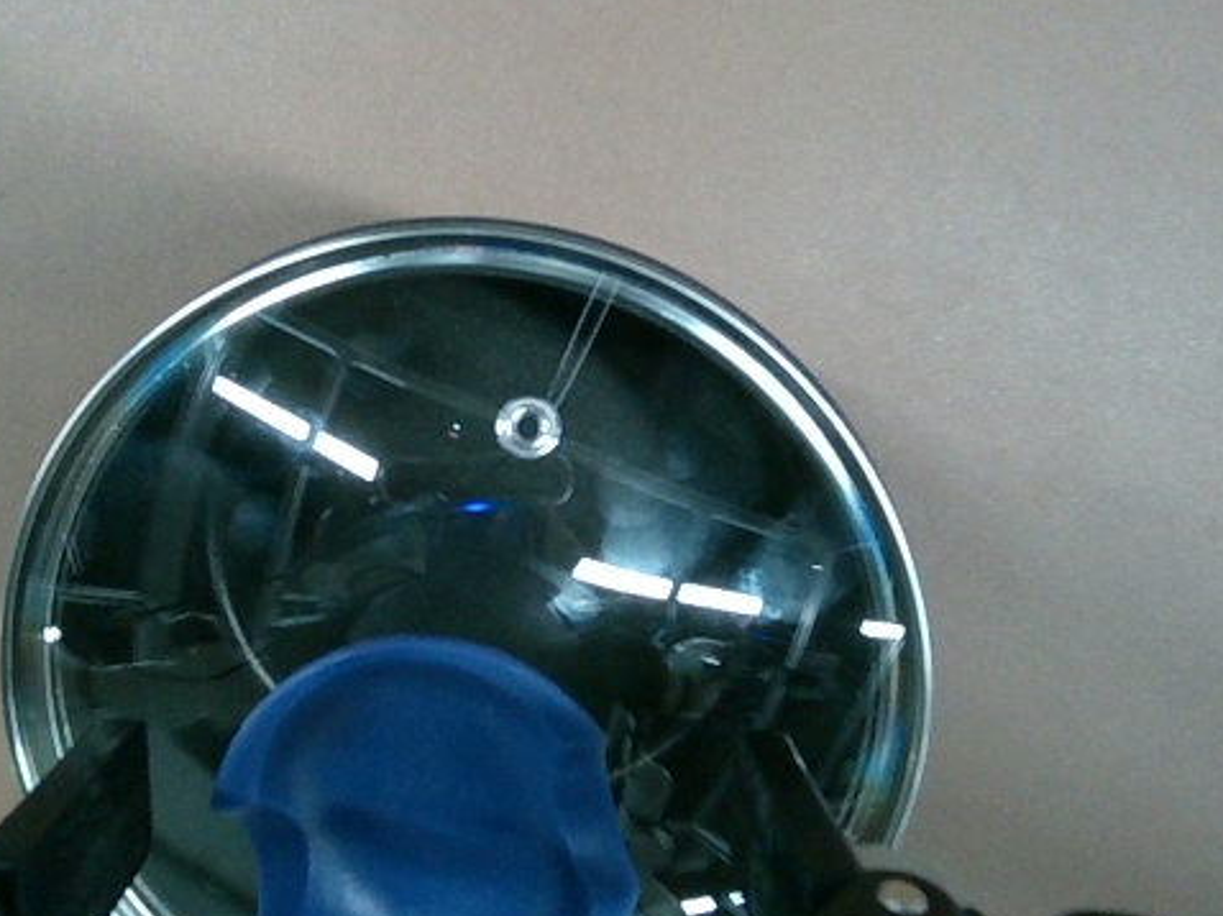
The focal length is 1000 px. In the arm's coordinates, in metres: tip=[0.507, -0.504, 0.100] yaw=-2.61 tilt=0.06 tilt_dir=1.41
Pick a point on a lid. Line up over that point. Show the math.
Lid: at (446, 477)
Going straight down, the gripper lands at: (442, 785)
Error right in the picture: about -0.003 m
Error up in the picture: about 0.042 m
Picture right, in the arm's axes = (cos(yaw), sin(yaw)) = (cos(-2.61), sin(-2.61)) = (-0.862, -0.507)
Picture up, in the arm's axes = (-sin(yaw), cos(yaw)) = (0.507, -0.862)
Move = error right * picture right + error up * picture up = -0.003 * (-0.862, -0.507) + 0.042 * (0.507, -0.862) = (0.024, -0.035) m
New position = tip + move = (0.507, -0.504) + (0.024, -0.035) = (0.531, -0.539) m
Length of the move = sqrt(0.024^2 + (-0.035)^2) = 0.042 m
Lined up to begin with (within 0.02 m)? 0.042 >= 0.02, so no
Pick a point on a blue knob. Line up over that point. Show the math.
Blue knob: at (428, 825)
Going straight down, the gripper lands at: (442, 785)
Error right in the picture: about 0.001 m
Error up in the picture: about 0.010 m, ignoring height (the point only appears below the landing spot because of the viewpoint)
Picture right, in the arm's axes = (cos(yaw), sin(yaw)) = (cos(-2.61), sin(-2.61)) = (-0.862, -0.507)
Picture up, in the arm's axes = (-sin(yaw), cos(yaw)) = (0.507, -0.862)
Move = error right * picture right + error up * picture up = 0.001 * (-0.862, -0.507) + 0.010 * (0.507, -0.862) = (0.004, -0.009) m
New position = tip + move = (0.507, -0.504) + (0.004, -0.009) = (0.511, -0.513) m
Length of the move = sqrt(0.004^2 + (-0.009)^2) = 0.010 m
Lined up to begin with (within 0.02 m)? 0.010 < 0.02, so yes
